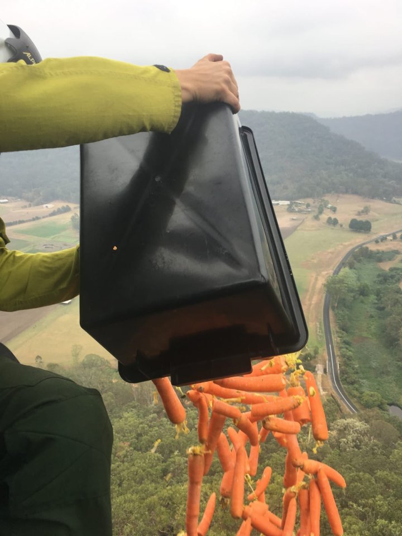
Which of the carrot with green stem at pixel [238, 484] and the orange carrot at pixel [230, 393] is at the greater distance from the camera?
The carrot with green stem.
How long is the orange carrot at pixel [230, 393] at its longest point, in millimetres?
Approximately 157 millimetres.
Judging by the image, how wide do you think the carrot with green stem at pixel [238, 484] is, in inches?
Probably around 1.1 inches.
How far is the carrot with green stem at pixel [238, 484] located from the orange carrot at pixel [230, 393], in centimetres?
About 38.0 centimetres, straight-line.
